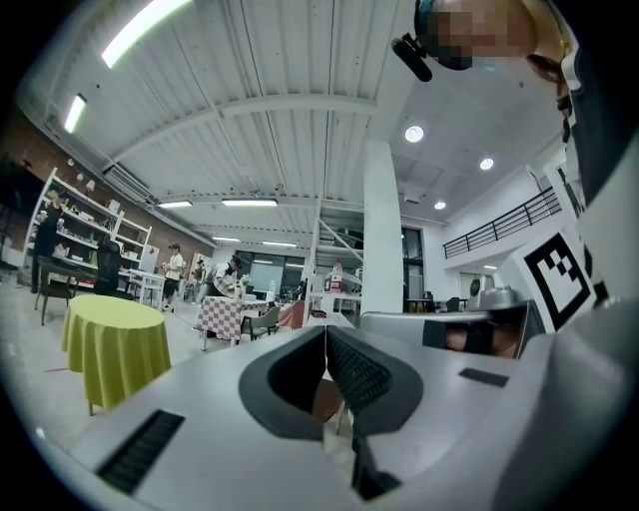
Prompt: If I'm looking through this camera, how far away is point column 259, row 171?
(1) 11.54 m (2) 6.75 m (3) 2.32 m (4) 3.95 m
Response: 3

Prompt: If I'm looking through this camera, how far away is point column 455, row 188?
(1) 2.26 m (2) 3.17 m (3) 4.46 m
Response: 3

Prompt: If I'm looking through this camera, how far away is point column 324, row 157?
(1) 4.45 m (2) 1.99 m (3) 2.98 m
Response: 2

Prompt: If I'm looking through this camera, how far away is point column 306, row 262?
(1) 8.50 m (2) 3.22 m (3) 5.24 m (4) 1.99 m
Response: 3

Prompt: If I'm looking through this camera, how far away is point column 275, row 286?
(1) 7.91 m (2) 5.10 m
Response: 2

